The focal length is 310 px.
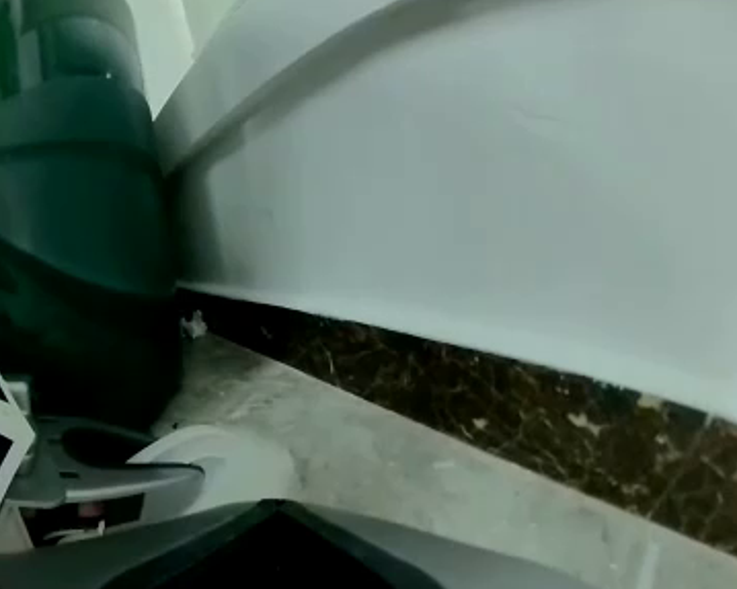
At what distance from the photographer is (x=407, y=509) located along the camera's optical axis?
0.202 meters

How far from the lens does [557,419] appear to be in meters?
0.201

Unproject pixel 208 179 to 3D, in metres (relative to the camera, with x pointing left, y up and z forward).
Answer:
(0.224, 0.180, 0.413)

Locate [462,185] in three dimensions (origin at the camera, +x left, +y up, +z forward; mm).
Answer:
(-63, 72, 212)

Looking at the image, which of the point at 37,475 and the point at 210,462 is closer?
the point at 37,475

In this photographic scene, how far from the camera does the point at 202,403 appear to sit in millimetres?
346

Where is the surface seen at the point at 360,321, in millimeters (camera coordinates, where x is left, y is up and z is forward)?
(7, -25, 299)

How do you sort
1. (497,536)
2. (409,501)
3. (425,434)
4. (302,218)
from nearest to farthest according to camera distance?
1. (497,536)
2. (409,501)
3. (425,434)
4. (302,218)

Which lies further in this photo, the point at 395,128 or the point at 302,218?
the point at 302,218

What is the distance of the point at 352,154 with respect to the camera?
0.847 feet

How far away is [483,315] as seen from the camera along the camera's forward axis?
227mm

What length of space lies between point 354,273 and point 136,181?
260 mm

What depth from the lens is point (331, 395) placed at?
1.133 feet

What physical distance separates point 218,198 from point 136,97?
175 millimetres

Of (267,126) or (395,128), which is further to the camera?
(267,126)

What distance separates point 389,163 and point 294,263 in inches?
6.45

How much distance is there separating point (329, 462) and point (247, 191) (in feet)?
1.073

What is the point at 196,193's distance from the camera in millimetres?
452

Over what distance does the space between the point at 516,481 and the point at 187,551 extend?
0.246 metres

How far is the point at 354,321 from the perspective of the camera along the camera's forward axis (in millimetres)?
304

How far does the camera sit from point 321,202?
29.7 cm

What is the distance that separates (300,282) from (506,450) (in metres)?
0.267

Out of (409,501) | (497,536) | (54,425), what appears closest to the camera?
(54,425)
